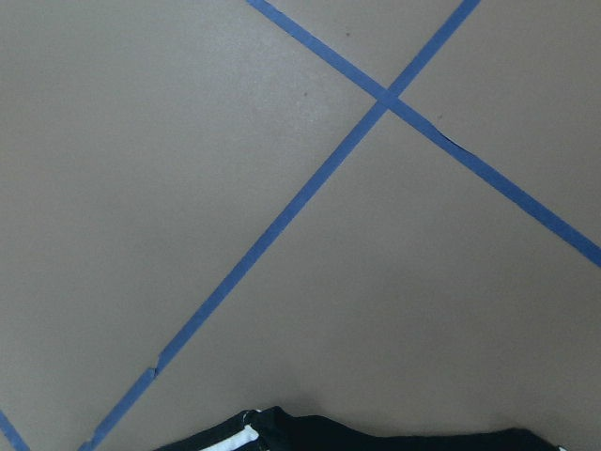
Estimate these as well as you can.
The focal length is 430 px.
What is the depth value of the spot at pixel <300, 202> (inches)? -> I'd estimate 12.6 inches.
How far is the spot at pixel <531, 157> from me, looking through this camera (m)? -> It's 0.288 meters away.
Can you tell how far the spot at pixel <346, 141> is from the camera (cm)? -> Around 31.9 centimeters.
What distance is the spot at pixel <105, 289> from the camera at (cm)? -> Maybe 34.7 centimeters.
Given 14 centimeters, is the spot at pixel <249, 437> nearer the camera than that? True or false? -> False
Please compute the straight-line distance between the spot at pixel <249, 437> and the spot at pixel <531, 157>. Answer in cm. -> I'd say 27.1 centimeters.
